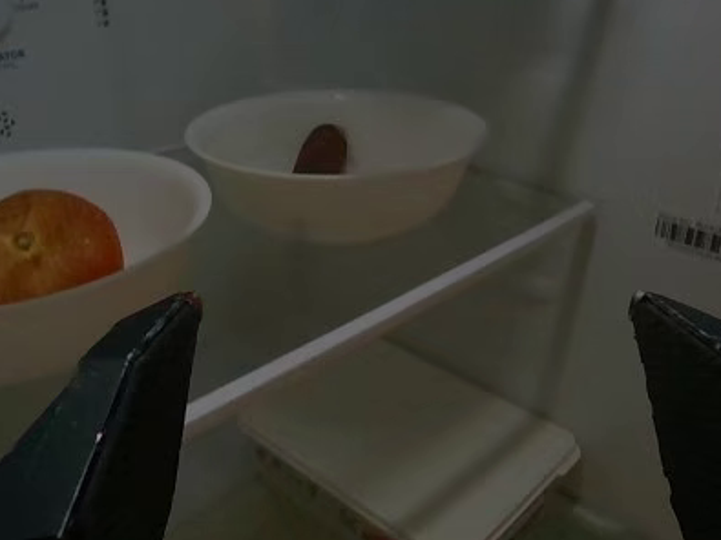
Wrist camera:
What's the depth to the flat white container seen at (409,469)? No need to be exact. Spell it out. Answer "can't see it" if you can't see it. Forty-nine centimetres
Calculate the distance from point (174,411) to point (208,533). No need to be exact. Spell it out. Forty-seven centimetres
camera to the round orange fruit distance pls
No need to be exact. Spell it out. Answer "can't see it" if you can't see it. Twenty-seven centimetres
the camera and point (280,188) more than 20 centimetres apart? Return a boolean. True
